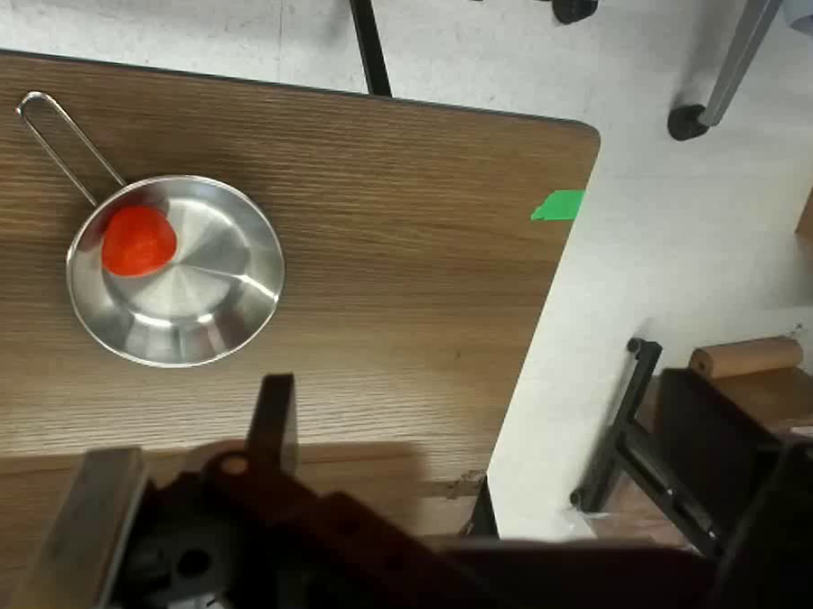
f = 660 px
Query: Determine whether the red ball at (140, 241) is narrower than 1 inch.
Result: No
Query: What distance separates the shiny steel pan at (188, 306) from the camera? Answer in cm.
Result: Around 45.2 centimetres
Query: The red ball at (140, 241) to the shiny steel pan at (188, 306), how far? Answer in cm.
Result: Around 7.2 centimetres
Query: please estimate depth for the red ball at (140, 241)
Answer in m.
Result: Around 0.391 metres
